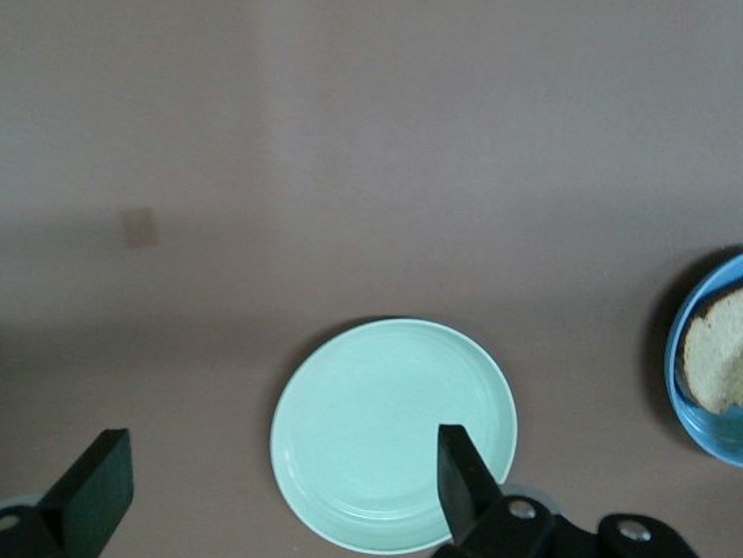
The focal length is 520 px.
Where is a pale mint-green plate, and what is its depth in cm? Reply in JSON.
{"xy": [362, 410], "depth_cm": 42.3}
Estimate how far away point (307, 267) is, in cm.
41.1
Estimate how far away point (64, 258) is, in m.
0.394
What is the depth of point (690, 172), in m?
0.431
